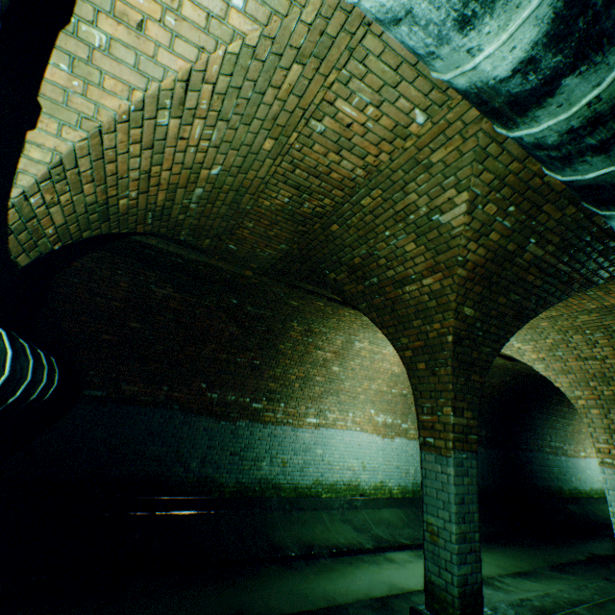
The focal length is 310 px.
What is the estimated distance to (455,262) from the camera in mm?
3320

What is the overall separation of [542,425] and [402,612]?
12.7 metres

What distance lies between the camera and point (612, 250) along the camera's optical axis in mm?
3586

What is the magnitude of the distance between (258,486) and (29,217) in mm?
6995

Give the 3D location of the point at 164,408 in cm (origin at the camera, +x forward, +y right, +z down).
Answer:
(659, -306, 217)

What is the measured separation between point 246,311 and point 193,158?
4.34 metres

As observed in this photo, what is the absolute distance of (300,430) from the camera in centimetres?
798

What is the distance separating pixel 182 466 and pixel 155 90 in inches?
267

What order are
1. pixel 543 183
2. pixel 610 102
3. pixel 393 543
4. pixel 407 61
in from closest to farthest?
pixel 610 102
pixel 407 61
pixel 543 183
pixel 393 543

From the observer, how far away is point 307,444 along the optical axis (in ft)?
26.2

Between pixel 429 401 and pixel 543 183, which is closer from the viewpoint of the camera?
pixel 543 183

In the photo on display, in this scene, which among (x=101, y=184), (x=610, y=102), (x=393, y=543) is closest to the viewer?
(x=610, y=102)

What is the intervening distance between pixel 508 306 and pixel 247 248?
3.67 m

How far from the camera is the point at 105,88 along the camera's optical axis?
1.89 meters

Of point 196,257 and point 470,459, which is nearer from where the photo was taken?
point 470,459

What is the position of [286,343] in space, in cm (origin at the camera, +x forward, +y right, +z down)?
(767, -52, 90)

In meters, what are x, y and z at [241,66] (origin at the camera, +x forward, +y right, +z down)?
(2.06, -0.44, -1.61)

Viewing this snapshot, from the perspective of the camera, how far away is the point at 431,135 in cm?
257

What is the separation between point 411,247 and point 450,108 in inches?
57.9

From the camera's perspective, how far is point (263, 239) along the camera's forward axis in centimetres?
445

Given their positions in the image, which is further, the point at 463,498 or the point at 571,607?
the point at 571,607

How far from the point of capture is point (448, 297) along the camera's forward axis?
140 inches

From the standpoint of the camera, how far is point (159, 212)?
341cm
